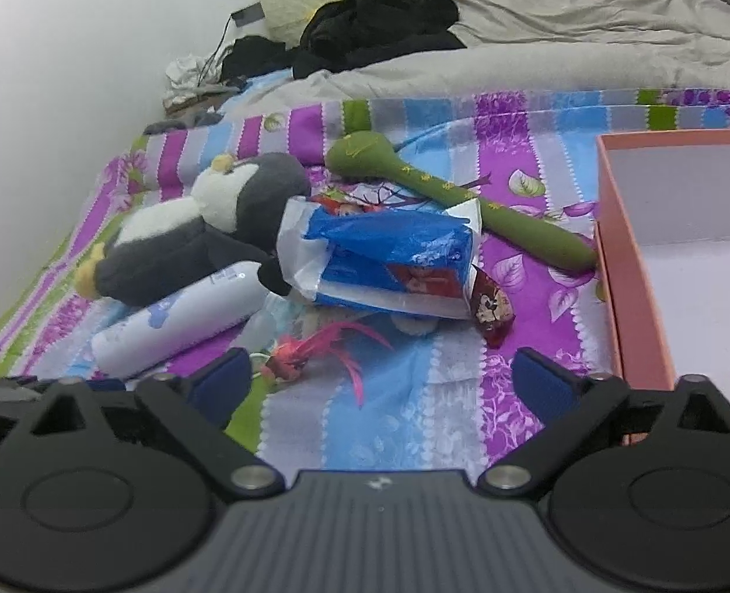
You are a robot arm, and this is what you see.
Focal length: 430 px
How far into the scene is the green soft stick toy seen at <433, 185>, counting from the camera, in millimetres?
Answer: I'd say 489 millimetres.
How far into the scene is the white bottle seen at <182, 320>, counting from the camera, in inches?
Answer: 16.2 inches or so.
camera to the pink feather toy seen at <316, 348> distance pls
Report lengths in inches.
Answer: Close to 13.6 inches.
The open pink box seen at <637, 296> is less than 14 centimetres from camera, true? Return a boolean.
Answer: False
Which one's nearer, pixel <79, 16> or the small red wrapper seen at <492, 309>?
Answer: The nearer one is the small red wrapper seen at <492, 309>.
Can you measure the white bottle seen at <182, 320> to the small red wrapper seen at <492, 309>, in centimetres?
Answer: Around 29.6 centimetres, point to point.
